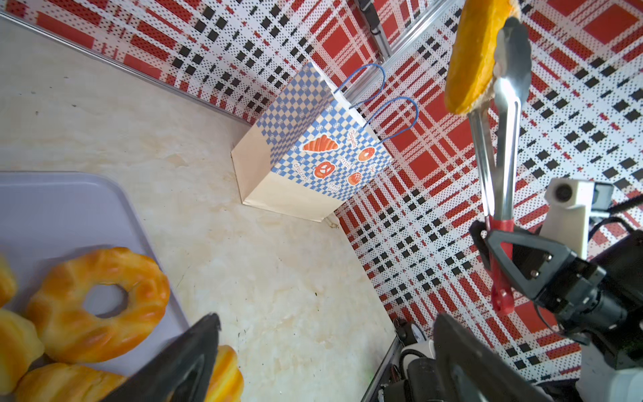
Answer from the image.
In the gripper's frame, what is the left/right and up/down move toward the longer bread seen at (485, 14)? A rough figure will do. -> Right 15 centimeters, up 14 centimeters.
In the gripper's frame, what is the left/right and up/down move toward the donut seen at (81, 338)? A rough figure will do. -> Left 21 centimeters, down 10 centimeters.
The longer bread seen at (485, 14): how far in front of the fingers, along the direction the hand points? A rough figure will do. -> 19 centimeters.
